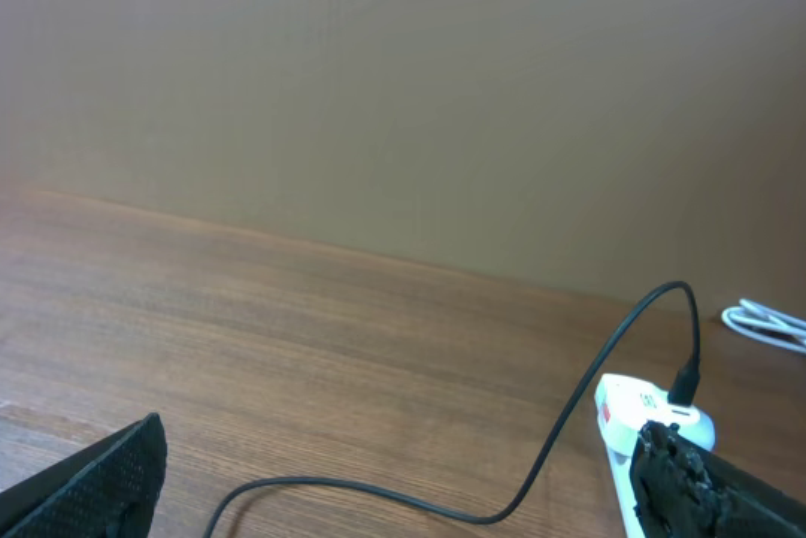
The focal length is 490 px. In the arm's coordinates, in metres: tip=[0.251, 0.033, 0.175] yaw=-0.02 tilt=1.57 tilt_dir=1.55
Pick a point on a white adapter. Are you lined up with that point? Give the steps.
White adapter: at (629, 396)
Going straight down, the gripper lands: below the picture
Gap right in the picture: about 0.179 m
Gap up in the picture: about 0.198 m
Picture right, in the arm's axes = (cos(yaw), sin(yaw)) = (cos(-0.02), sin(-0.02)) = (1.000, -0.020)
Picture up, in the arm's axes = (-sin(yaw), cos(yaw)) = (0.020, 1.000)
Move = gap right * picture right + gap up * picture up = 0.179 * (1.000, -0.020) + 0.198 * (0.020, 1.000) = (0.183, 0.194) m
Target = tip + move = (0.251, 0.033) + (0.183, 0.194) = (0.434, 0.227) m
Length of the move = sqrt(0.183^2 + 0.194^2) = 0.267 m
Lined up (within 0.02 m)? 0.267 >= 0.02, so no
